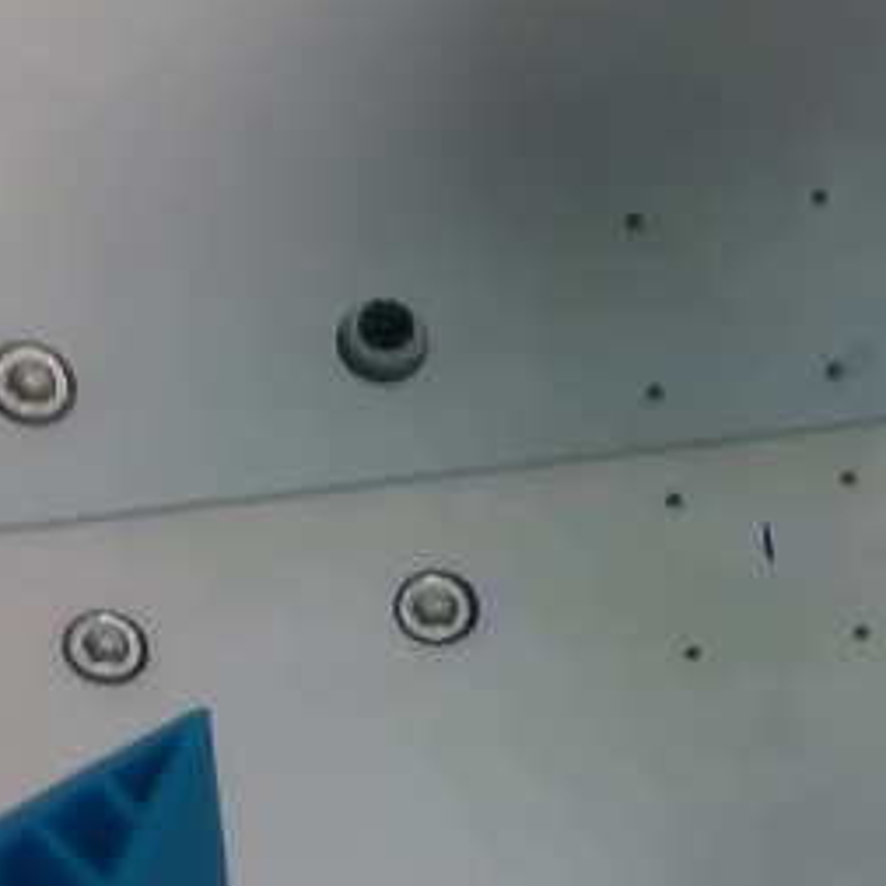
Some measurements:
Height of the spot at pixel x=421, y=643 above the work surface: 0 millimetres
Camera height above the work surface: 403 millimetres
